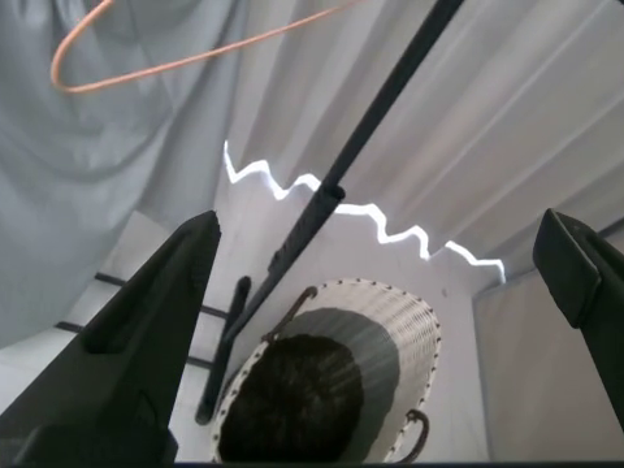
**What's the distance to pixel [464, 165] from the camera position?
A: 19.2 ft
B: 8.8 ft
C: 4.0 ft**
C

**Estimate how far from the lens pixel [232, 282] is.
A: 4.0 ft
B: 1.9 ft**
A

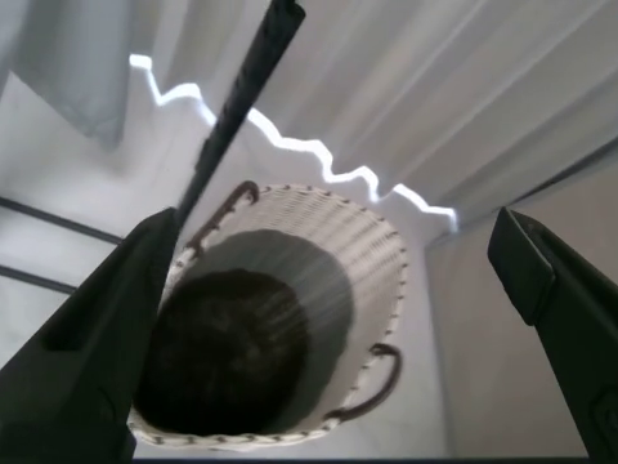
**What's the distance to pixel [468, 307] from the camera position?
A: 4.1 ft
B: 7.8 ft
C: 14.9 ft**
A

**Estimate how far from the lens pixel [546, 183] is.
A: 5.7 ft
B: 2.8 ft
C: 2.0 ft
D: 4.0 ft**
D

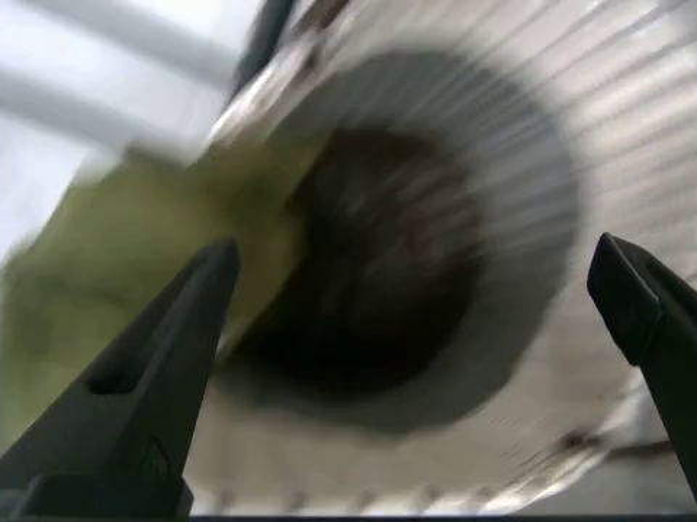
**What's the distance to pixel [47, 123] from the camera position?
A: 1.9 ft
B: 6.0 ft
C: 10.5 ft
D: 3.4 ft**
A

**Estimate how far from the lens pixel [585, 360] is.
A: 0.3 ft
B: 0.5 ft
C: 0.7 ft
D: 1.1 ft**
D

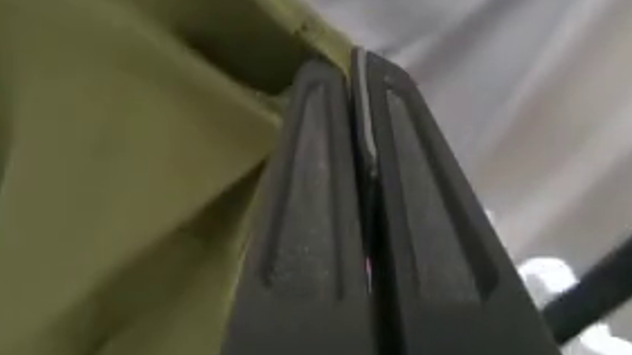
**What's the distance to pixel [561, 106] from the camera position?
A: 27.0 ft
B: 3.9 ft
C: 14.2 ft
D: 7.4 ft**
B

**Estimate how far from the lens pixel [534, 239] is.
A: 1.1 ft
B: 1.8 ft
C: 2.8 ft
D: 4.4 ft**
D

